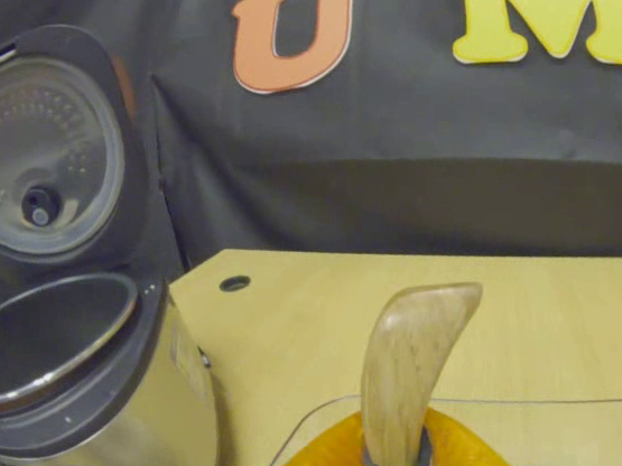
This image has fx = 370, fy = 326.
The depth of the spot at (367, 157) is 25.5 inches.
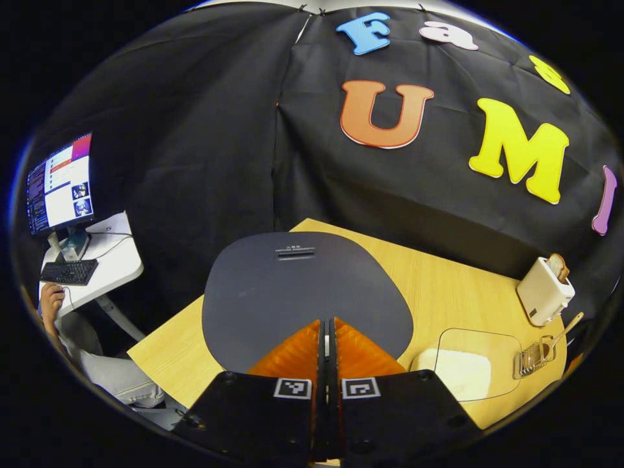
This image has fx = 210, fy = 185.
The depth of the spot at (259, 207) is 34.4 inches.
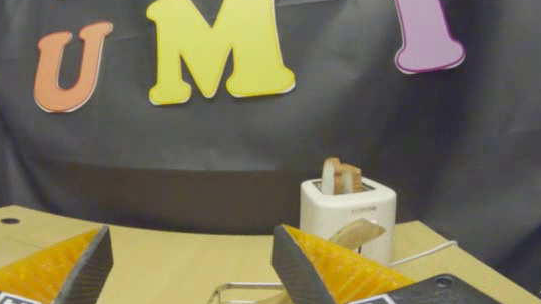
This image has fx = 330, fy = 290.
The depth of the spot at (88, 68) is 31.9 inches.
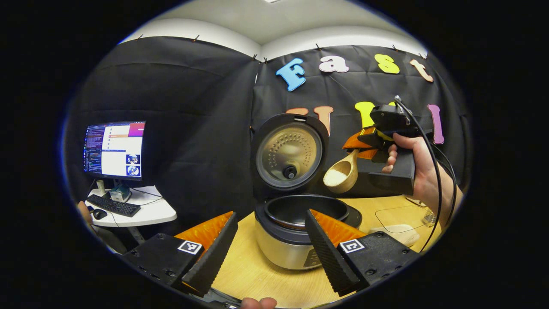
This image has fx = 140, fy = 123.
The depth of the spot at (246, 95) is 38.8 inches.
